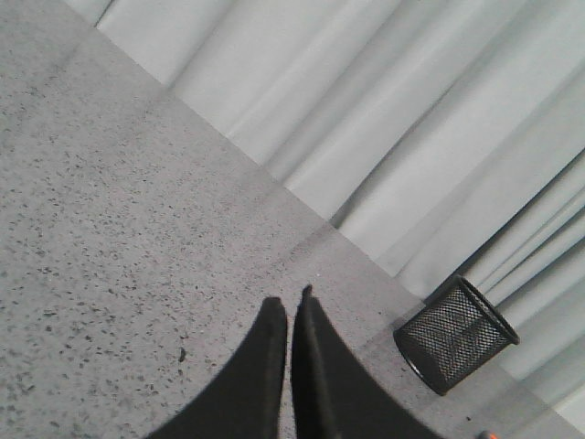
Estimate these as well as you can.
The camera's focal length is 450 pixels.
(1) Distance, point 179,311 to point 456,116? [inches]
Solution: 20.1
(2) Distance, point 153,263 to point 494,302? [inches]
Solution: 27.8
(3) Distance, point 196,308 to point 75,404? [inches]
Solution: 4.0
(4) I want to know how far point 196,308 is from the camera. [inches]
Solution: 10.6
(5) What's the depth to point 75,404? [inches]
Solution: 6.8
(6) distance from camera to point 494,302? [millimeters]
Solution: 804
